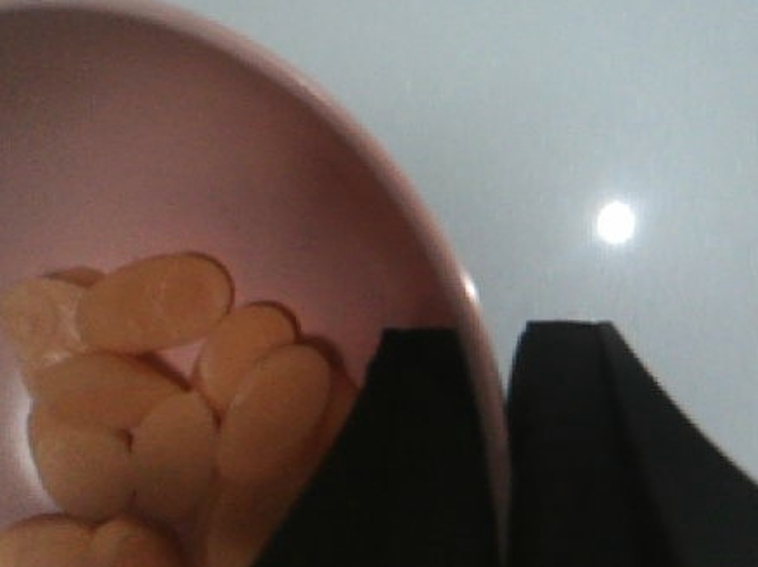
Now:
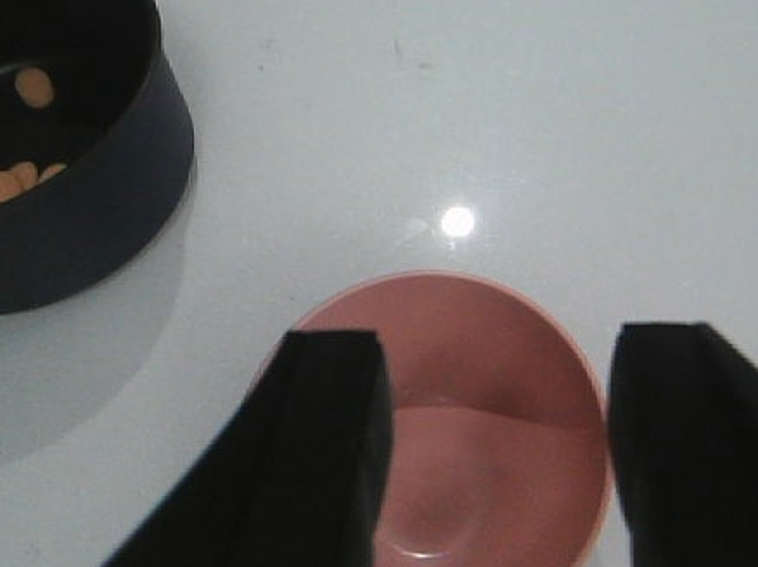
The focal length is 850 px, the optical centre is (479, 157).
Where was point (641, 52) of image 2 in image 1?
out of view
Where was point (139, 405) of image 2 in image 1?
out of view
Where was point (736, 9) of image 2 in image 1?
out of view
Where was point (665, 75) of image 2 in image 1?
out of view
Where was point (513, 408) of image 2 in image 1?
out of view
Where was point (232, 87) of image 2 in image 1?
hidden
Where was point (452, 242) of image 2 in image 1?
out of view
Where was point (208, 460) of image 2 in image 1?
on the gripper
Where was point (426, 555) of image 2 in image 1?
out of view
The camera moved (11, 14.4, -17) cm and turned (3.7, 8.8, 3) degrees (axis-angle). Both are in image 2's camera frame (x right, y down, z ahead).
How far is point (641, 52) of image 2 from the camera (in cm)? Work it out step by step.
Same point in image 1: out of view, so can't triangulate
Depth ≈ 49.4 cm
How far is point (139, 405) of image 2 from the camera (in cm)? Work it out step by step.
Same point in image 1: out of view, so can't triangulate
Depth ≈ 36.8 cm
